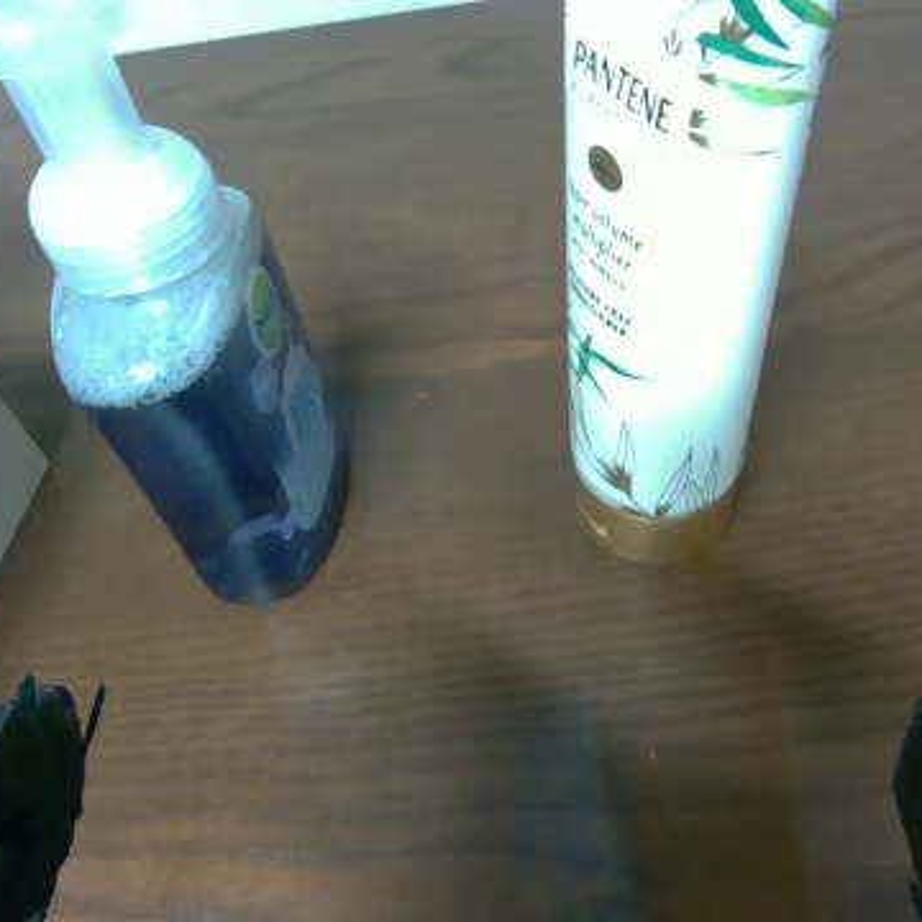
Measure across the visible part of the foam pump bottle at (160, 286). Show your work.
True size ≈ 5.6 cm
Edges: (53, 325), (272, 246)
Apparent size = √((272 − 53)² + (325 − 246)²) = 233 px
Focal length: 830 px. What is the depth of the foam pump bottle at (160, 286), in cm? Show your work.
Distance from the camera = focal length × true size / apparent size = 830 × 5.6 / 233 = 19.9 cm
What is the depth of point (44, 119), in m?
0.167
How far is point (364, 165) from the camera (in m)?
0.419
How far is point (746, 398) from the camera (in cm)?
20.7
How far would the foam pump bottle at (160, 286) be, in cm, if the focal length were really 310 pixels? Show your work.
Distance from the camera = focal length × true size / apparent size = 310 × 5.6 / 233 = 7.5 cm
